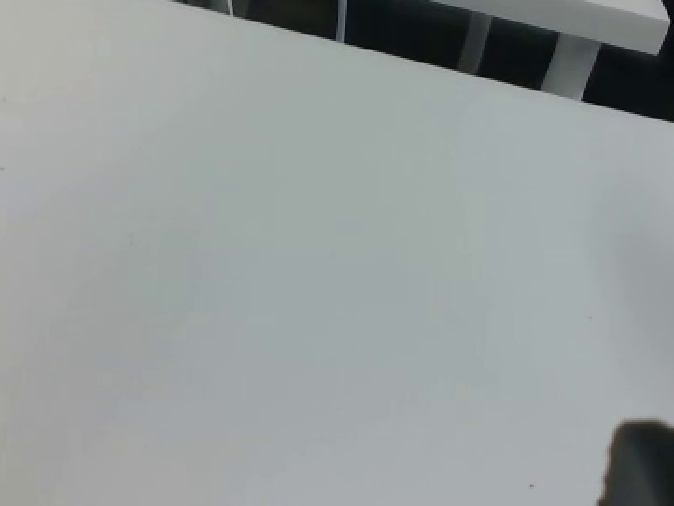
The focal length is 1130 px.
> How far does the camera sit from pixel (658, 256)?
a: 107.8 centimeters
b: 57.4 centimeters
b: 57.4 centimeters
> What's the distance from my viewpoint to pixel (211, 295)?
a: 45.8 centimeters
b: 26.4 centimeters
a: 45.8 centimeters
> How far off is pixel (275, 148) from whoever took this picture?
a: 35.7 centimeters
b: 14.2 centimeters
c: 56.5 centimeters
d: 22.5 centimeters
c: 56.5 centimeters
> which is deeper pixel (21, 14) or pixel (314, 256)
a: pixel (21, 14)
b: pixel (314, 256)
a: pixel (21, 14)
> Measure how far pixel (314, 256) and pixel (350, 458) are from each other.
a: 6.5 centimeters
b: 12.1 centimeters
b: 12.1 centimeters
